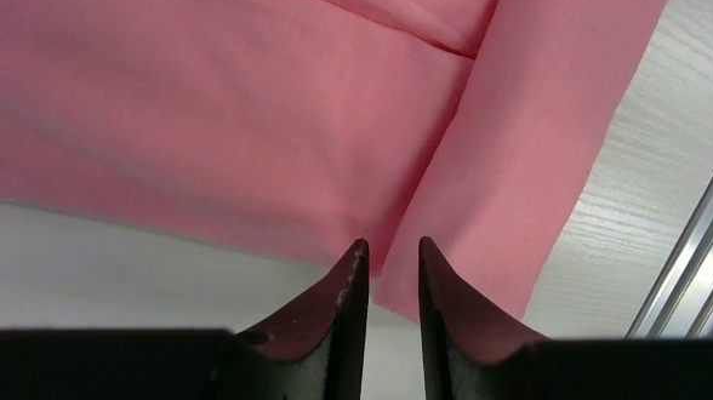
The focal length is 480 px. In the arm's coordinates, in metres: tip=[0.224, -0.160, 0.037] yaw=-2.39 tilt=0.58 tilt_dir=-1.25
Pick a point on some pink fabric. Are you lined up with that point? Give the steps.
Pink fabric: pixel (275, 74)
Going straight down, the gripper lands at: (368, 211)
Gap right in the image: about -0.029 m
Gap up in the image: about 0.051 m
Image right, in the arm's axes = (cos(yaw), sin(yaw)) = (cos(-2.39), sin(-2.39)) = (-0.731, -0.683)
Image up, in the arm's axes = (-sin(yaw), cos(yaw)) = (0.683, -0.731)
Move = gap right * image right + gap up * image up = -0.029 * (-0.731, -0.683) + 0.051 * (0.683, -0.731) = (0.056, -0.017) m
New position = tip + move = (0.224, -0.160) + (0.056, -0.017) = (0.280, -0.177) m
Distance to move = sqrt(0.056^2 + (-0.017)^2) = 0.059 m
Lined up (within 0.02 m)? 0.059 >= 0.02, so no
